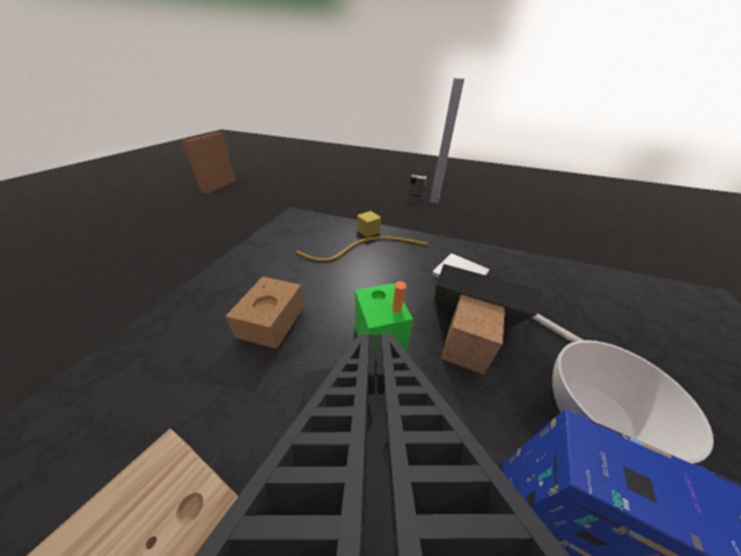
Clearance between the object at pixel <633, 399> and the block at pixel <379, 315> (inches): 5.9
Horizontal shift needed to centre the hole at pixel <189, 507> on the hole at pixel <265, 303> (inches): 7.7
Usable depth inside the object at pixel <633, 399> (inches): 2.0
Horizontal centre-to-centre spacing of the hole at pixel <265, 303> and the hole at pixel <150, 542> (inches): 8.4
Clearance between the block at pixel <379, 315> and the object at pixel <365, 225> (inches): 9.0
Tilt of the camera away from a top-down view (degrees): 50
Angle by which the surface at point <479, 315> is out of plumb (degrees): 90
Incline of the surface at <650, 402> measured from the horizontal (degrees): 65
